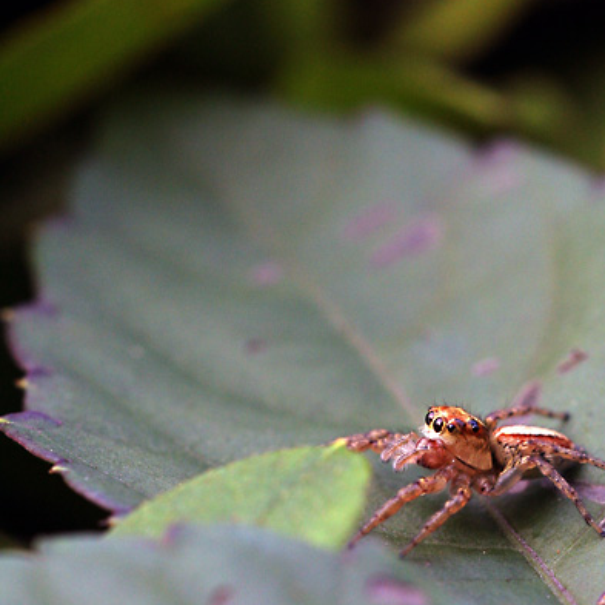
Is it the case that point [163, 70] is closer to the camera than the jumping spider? no
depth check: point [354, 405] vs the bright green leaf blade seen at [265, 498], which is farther Point [354, 405] lies farther out.
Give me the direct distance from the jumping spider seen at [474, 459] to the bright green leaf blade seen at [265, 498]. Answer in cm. My estimate is 2.0 cm.
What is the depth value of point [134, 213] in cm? It's 10.2 cm away.
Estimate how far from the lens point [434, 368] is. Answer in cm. Looks like 8.9 cm.
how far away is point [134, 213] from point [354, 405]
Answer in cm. Approximately 2.4 cm.
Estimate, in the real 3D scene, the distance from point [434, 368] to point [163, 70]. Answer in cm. I'd say 3.8 cm.
